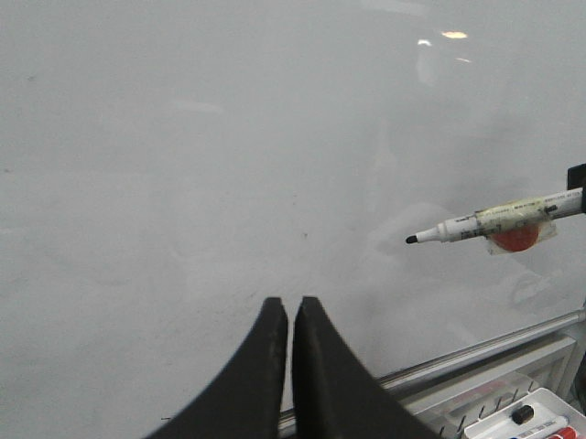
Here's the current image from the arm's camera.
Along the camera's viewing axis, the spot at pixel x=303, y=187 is 10in out.
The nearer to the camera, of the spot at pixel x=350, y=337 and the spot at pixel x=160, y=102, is the spot at pixel x=160, y=102.
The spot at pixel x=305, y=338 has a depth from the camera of 4in.
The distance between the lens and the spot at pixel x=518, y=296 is 18in.
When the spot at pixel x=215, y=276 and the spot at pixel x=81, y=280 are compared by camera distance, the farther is the spot at pixel x=215, y=276.
